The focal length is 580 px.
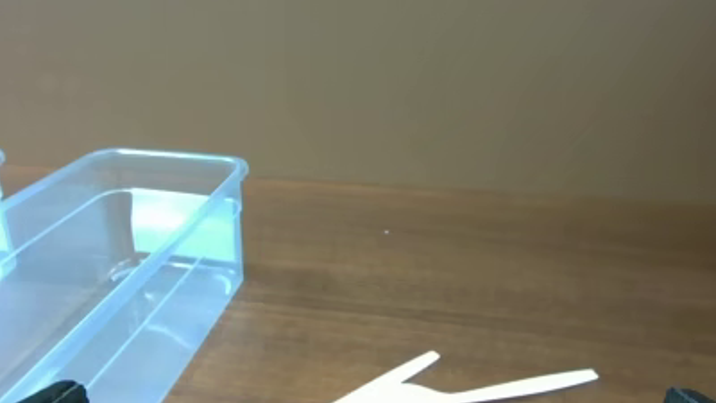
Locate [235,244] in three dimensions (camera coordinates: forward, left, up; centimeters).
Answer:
(43.8, 9.1, -3.2)

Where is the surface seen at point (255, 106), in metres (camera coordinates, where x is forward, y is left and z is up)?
(0.623, 0.109, 0.101)

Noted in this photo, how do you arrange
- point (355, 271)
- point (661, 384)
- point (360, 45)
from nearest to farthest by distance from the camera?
point (661, 384) → point (355, 271) → point (360, 45)

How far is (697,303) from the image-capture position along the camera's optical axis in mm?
431

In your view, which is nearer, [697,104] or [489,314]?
[489,314]

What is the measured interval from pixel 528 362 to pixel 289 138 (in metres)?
0.362

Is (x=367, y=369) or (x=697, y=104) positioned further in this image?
(x=697, y=104)

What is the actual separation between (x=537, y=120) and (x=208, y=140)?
354 millimetres

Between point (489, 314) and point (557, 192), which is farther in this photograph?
point (557, 192)

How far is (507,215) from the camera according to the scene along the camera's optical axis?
563 millimetres

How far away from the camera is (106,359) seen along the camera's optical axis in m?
0.275

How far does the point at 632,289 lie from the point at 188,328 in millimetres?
334

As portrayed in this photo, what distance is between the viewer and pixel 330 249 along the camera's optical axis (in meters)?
0.506

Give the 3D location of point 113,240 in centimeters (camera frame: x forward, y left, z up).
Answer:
(48.3, 20.1, -3.2)

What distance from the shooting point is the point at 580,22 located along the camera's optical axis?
0.534 m

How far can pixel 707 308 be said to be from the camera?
16.78 inches

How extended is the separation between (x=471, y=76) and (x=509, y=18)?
6.4cm

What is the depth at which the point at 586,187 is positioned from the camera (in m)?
0.603

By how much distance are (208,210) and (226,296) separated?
0.291 ft

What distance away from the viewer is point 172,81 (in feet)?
2.050

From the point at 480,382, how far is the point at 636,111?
13.70 inches

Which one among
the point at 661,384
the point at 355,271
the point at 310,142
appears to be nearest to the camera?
the point at 661,384

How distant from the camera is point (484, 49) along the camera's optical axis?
1.834ft
